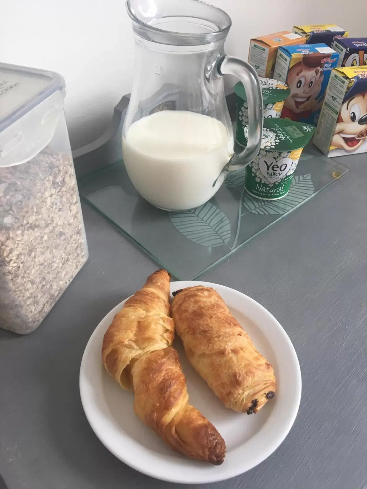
Tell me the distance between the croissant at (157, 372) and the yogurt pot foil lid at (283, 134). Answer in centimeters. Reply in plain English.

The distance of the croissant at (157, 372) from the yogurt pot foil lid at (283, 134) is about 31.5 centimeters.

The yogurt pot at (277, 157) or the croissant at (157, 372): which one is nearer the camera? Reply in plain English.

Comparing the yogurt pot at (277, 157) and the croissant at (157, 372), the smaller distance from the camera belongs to the croissant.

closer to camera: the white ceramic plate or the spot at (320, 137)? Reply in plain English.

Checking the white ceramic plate against the spot at (320, 137), the one with less depth is the white ceramic plate.

Work out how far the spot at (185, 193) is from the camera's viewpoint. Answer in centimeters. Reply in plain English.

In camera coordinates, the spot at (185, 193) has a depth of 60.1 centimeters.

Identify whichever of the yogurt pot foil lid at (283, 134) and the spot at (110, 373) lies farther from the camera. Reply in plain English.

From the camera's viewpoint, the farther of the yogurt pot foil lid at (283, 134) and the spot at (110, 373) is the yogurt pot foil lid at (283, 134).

How much distance separates the camera from the spot at (347, 207)? Answer in centimeters. Reply in plain English.

From where the picture was taken, the spot at (347, 207) is about 67.0 centimeters away.

In the actual world, the white ceramic plate at (226, 420) is how far from the yogurt pot at (277, 157)? Answer in centimeters. Reply in plain English.

The direct distance between the white ceramic plate at (226, 420) and the yogurt pot at (277, 157) works out to 28.7 centimeters.

